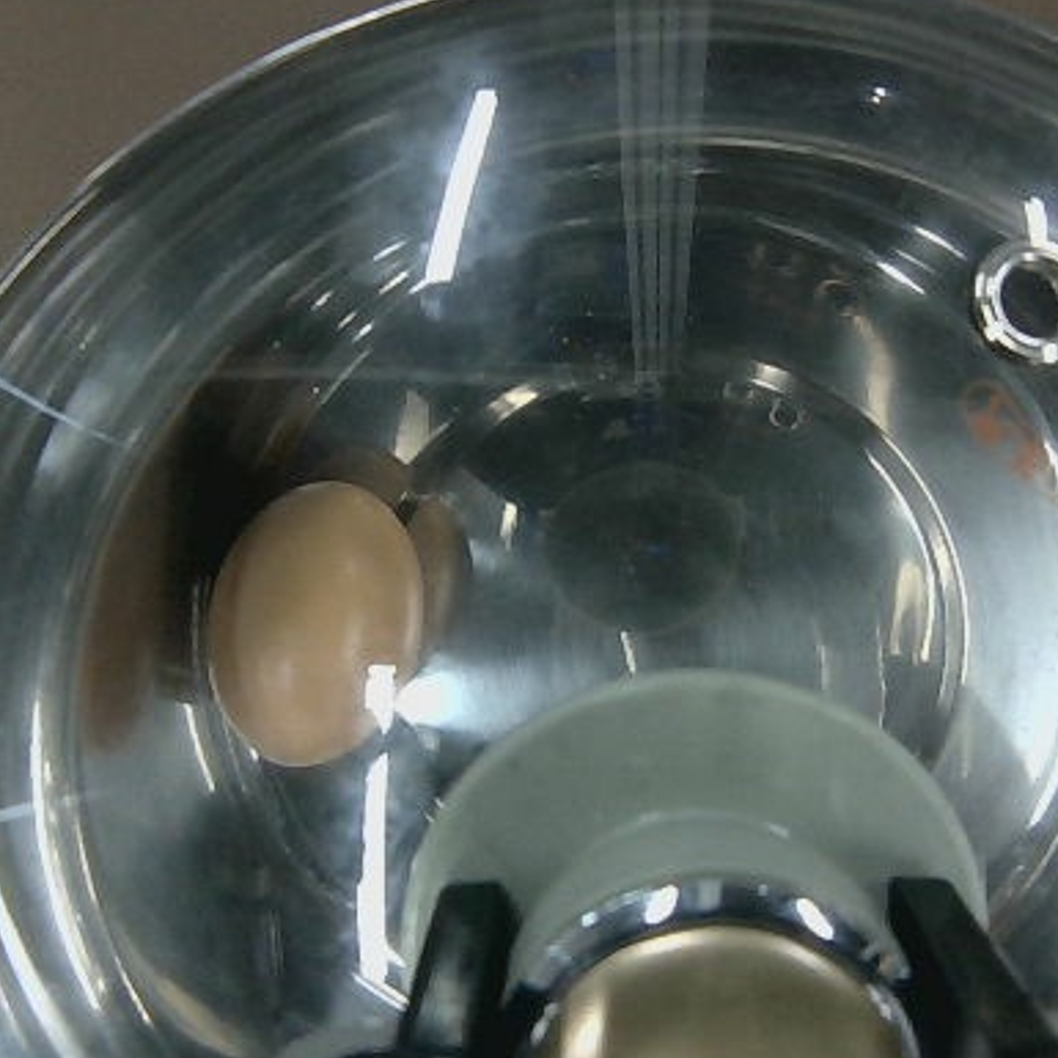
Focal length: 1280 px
Q1. If the wrist turned the camera away from the egg at (x=314, y=603), would it be turning right or left?
Options: left | right
A1. right

Q2. Where would you grab the lid, its left or right side, to pull it in toward the middle of the image?
Options: right | left
A2. left

Q3. If the lid and the egg at (x=314, y=603) swapped places, would the lid end up farther right in the picture?
Options: no | yes
A3. no

